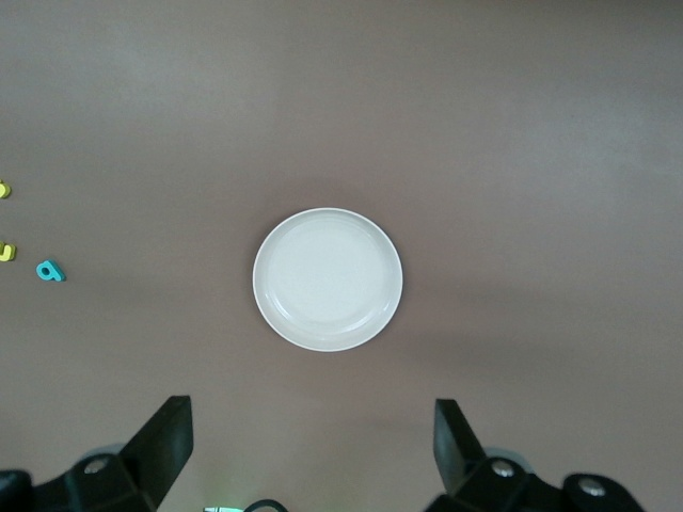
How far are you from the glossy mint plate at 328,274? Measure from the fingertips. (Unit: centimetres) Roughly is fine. 40 cm away.
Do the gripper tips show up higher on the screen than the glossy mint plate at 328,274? No.
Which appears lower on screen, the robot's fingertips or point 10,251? The robot's fingertips are lower in the picture.
